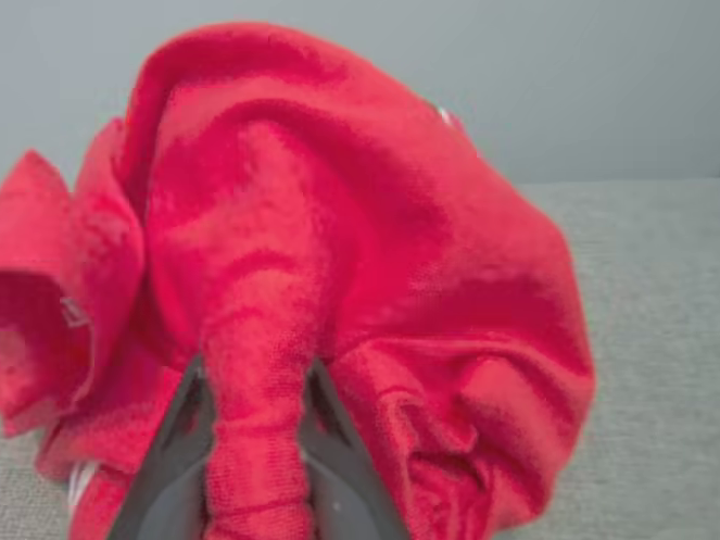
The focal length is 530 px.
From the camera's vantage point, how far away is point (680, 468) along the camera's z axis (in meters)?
0.16

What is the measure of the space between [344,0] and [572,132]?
241mm

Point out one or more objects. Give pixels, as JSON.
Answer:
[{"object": "red garment", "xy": [355, 229]}]

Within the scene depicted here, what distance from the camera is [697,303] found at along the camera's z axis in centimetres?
21.0

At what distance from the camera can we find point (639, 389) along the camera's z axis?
18.0 cm

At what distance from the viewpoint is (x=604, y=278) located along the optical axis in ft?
0.73

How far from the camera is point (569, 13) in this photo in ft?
1.54

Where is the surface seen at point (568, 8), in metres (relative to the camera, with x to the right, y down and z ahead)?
(0.160, -0.203, 0.466)

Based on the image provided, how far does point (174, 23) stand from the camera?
44.2 cm

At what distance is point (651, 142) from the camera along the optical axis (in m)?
0.55

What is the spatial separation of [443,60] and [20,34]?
362mm

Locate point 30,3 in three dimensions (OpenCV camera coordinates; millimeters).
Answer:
(-269, -222, 419)

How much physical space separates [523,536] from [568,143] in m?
0.47

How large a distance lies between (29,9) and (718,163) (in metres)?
0.64

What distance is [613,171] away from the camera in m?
0.57
